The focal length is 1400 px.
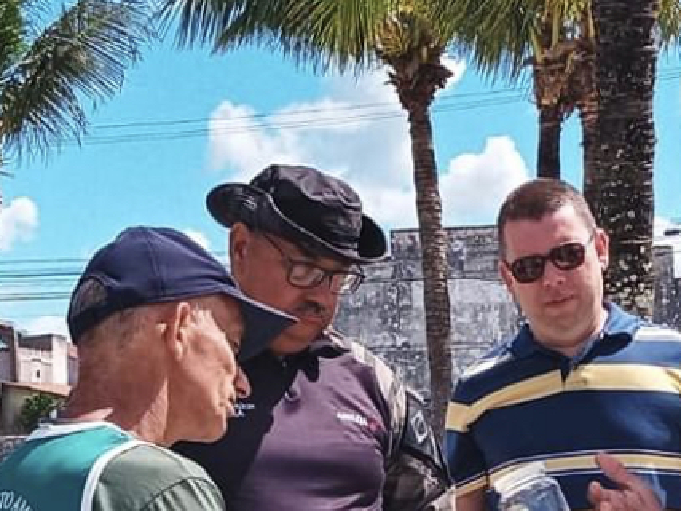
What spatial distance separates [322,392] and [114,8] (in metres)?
17.8

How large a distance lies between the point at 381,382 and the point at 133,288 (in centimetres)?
139

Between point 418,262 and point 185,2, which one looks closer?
point 185,2

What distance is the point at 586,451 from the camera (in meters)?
3.46

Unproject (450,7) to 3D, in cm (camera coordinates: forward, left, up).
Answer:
(1280, -101, 226)

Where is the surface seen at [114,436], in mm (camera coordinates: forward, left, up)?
(2088, 336, -270)

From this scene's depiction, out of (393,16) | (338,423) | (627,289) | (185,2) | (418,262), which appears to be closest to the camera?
(338,423)

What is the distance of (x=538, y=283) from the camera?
11.7 ft

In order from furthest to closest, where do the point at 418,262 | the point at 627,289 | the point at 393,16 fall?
the point at 418,262 → the point at 393,16 → the point at 627,289

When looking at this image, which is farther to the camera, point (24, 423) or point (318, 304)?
point (24, 423)

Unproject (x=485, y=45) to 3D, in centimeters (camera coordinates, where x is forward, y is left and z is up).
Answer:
(1663, -172, 248)

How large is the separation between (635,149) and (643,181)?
167 mm

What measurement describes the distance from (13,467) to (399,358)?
28.2 metres

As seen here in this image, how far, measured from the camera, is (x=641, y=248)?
688cm

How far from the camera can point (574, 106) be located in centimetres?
1542

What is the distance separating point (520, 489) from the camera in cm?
297

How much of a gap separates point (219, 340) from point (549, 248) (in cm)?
146

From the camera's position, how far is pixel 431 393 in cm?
1988

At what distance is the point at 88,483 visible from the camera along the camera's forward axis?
200 centimetres

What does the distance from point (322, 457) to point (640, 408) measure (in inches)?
33.2

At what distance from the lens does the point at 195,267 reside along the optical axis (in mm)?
2297

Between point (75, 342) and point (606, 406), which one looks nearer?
point (75, 342)

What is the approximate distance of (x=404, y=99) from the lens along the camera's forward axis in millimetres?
18463
